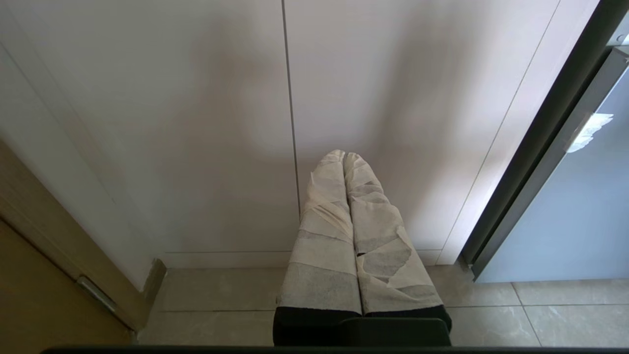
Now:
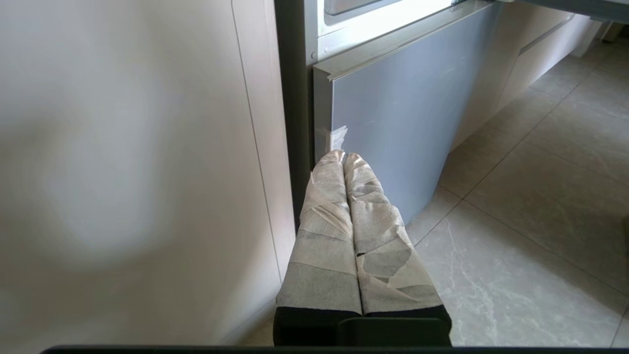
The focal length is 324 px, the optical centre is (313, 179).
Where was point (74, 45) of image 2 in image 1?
out of view
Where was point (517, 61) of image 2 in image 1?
out of view
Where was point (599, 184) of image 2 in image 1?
out of view
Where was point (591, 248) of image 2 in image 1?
out of view
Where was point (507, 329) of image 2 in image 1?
out of view
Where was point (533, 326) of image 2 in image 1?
out of view
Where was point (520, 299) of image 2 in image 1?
out of view
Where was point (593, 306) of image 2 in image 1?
out of view
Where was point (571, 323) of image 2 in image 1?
out of view
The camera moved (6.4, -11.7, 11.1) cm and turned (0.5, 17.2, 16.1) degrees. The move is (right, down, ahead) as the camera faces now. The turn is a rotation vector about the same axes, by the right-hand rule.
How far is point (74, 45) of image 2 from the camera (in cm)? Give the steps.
Match in image 1: out of view, so can't triangulate
Depth by eye ≈ 29.8 cm
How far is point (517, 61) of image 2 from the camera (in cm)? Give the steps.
Match in image 1: out of view, so can't triangulate
Depth by eye ≈ 141.6 cm
